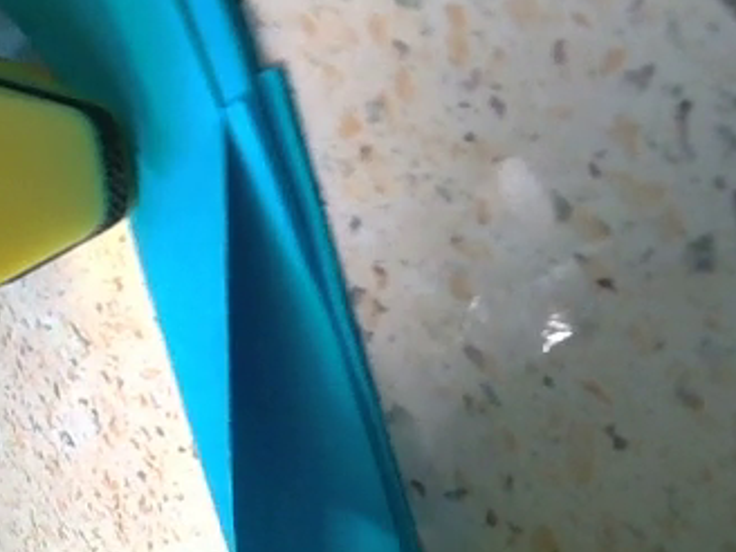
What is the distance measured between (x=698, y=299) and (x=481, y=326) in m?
0.021

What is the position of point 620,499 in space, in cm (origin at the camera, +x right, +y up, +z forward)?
(2.1, -1.8, 7.5)

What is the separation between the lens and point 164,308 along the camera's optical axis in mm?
121

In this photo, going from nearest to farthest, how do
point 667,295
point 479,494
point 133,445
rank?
point 667,295, point 479,494, point 133,445

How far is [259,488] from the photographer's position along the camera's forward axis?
3.99 inches

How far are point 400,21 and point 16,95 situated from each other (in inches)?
1.84

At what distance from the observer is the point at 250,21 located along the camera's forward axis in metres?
0.091

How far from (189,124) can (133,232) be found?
2.7 centimetres

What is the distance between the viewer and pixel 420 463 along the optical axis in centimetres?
9.3

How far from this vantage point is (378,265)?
8.8cm

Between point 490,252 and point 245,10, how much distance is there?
0.037m

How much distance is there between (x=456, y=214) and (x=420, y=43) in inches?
0.59

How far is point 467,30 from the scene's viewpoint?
0.071 meters

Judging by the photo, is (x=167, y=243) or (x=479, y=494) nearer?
(x=479, y=494)

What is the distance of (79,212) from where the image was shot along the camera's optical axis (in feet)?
0.335

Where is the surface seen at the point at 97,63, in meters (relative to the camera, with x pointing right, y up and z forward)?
(-0.035, 0.028, 0.111)

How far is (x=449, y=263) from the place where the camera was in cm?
8.1

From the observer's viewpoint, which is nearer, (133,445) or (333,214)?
(333,214)

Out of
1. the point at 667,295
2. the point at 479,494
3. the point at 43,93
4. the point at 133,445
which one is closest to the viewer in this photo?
the point at 667,295

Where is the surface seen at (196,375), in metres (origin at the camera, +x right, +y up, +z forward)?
(-0.024, -0.014, 0.121)

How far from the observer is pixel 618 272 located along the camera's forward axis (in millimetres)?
68

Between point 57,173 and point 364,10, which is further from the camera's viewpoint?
point 57,173
